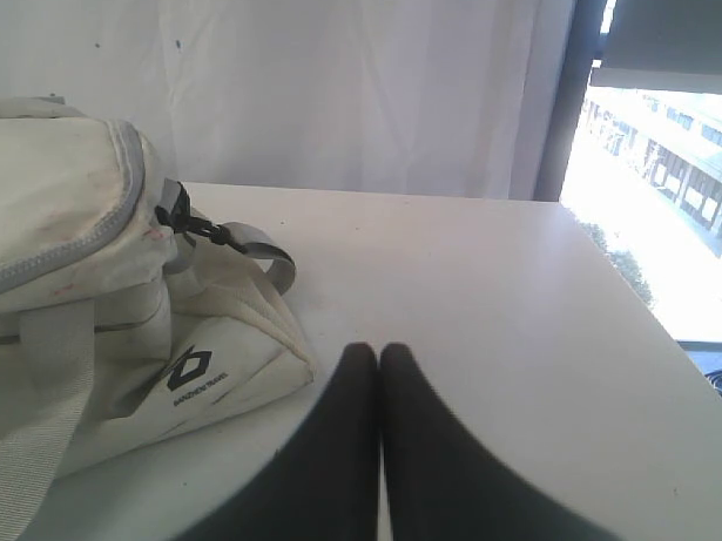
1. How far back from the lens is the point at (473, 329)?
It's 49.7 centimeters away.
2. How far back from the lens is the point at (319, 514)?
It's 6.5 centimeters away.
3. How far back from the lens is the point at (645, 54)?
It's 101.5 centimeters away.
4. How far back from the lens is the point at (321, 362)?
It's 44.4 centimeters away.
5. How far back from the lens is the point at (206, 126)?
It's 76.3 centimeters away.
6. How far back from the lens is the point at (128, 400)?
It's 36.5 centimeters away.
